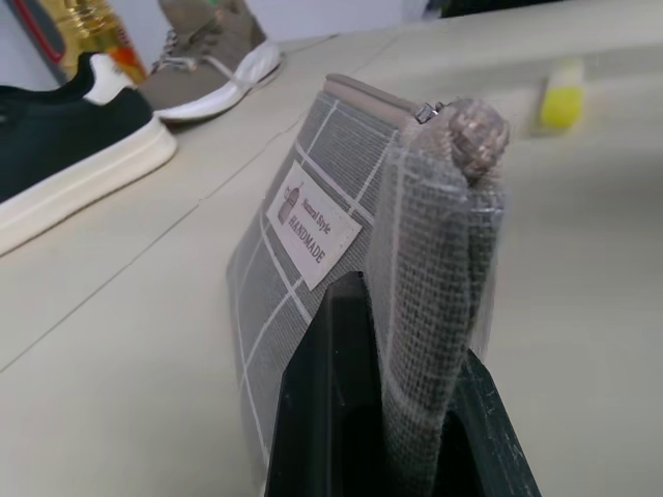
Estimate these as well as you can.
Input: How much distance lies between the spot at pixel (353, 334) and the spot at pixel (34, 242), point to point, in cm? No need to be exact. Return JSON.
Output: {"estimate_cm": 39}
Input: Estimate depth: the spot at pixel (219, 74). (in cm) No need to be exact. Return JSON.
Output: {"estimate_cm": 50}
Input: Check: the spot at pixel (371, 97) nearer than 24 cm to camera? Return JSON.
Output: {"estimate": true}
